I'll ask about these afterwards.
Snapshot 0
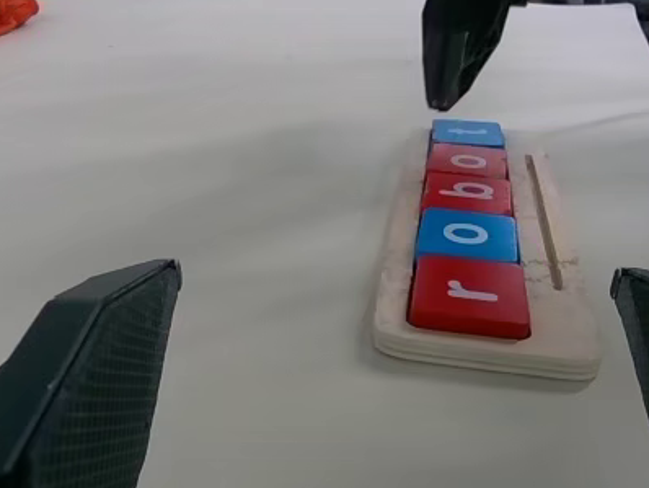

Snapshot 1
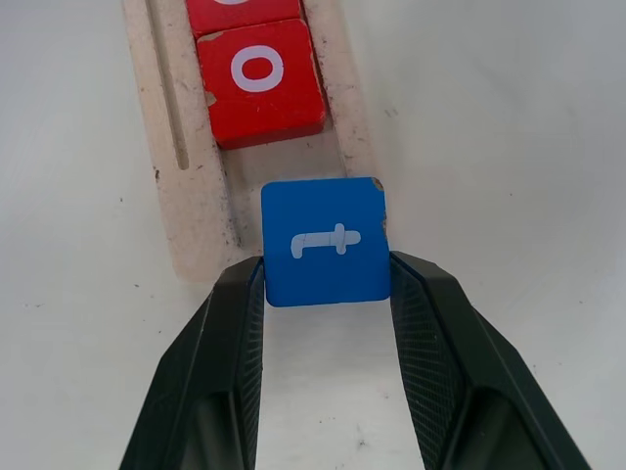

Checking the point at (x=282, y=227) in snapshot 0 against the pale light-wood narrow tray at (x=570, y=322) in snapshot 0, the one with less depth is the pale light-wood narrow tray at (x=570, y=322) in snapshot 0.
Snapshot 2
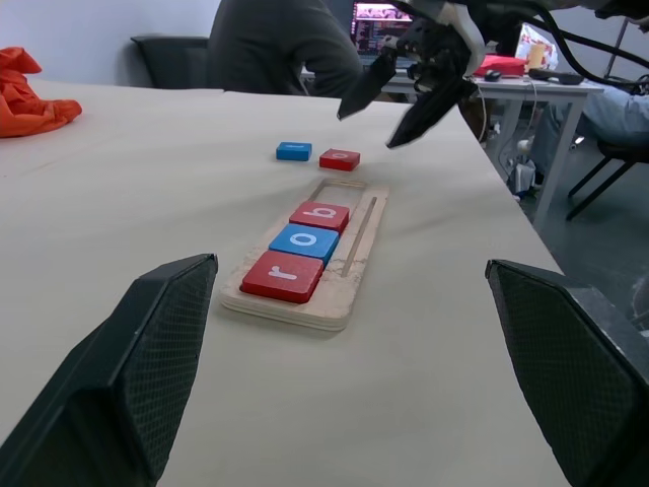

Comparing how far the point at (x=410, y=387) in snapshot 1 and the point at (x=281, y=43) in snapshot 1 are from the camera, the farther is the point at (x=281, y=43) in snapshot 1.
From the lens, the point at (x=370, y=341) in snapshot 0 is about 0.19 metres away.
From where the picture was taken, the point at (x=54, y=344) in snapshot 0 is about 0.07 metres away.
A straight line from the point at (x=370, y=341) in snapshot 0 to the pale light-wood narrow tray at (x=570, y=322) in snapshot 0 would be 0.06 metres long.
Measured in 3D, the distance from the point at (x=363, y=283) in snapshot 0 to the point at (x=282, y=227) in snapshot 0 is 0.04 metres.
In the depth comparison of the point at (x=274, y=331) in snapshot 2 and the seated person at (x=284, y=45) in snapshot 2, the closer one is the point at (x=274, y=331) in snapshot 2.
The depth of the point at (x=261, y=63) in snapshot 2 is 0.88 metres.
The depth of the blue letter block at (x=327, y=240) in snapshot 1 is 0.10 metres.
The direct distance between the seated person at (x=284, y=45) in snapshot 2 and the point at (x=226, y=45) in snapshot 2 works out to 0.13 metres.
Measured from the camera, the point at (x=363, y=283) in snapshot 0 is 0.21 metres away.
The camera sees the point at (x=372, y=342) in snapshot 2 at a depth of 0.17 metres.
